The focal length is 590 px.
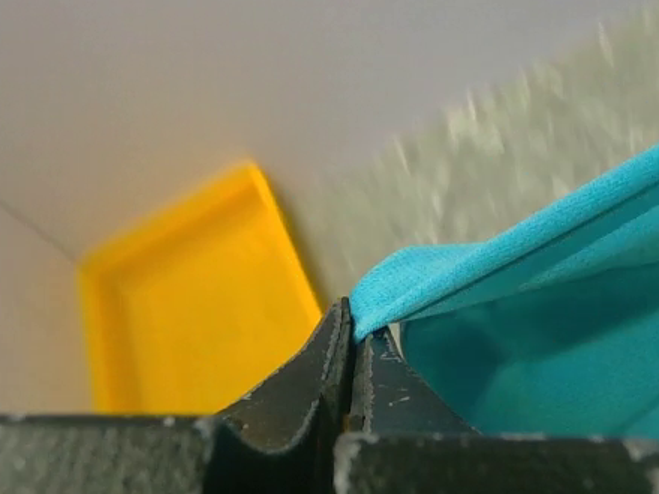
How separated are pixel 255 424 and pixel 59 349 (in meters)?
0.581

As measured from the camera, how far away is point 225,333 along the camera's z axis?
2.177 ft

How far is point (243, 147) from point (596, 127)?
0.394m

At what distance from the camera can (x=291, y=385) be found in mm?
93

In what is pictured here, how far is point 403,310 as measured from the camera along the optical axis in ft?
0.405

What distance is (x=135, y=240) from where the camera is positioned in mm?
707

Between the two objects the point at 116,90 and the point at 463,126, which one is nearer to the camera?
the point at 116,90

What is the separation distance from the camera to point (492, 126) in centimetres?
67.6

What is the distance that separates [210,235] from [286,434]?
26.55 inches

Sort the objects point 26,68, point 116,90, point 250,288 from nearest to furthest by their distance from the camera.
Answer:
1. point 26,68
2. point 116,90
3. point 250,288

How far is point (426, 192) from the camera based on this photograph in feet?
2.176

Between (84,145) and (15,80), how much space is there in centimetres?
9.0

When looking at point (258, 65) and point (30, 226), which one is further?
point (30, 226)

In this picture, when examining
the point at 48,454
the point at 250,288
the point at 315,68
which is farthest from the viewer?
the point at 250,288

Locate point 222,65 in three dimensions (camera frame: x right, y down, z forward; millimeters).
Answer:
(-105, -180, 592)

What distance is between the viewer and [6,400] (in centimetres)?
49.9

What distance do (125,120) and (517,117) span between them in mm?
428

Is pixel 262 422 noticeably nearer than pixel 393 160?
Yes

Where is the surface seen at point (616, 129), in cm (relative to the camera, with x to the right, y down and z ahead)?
(31.0, -12.7, 60.8)

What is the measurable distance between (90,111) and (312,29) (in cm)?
23.1

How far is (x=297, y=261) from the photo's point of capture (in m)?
0.617

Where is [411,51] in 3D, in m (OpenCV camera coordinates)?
(0.091, -0.216, 0.644)

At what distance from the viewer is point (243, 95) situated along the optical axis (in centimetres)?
62.5
